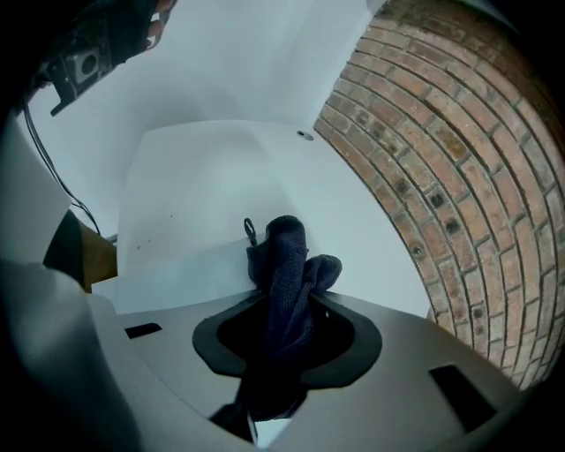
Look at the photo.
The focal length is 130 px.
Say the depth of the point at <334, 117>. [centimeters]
Maybe 40.1 cm.
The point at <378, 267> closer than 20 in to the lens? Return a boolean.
true
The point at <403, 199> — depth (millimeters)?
Depth: 301 mm.
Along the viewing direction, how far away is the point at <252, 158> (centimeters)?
Maybe 27.8 cm.
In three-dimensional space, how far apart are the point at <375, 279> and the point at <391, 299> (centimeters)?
Just about 6.7 cm.
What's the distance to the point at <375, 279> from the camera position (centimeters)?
Somewhere near 22.9 cm.
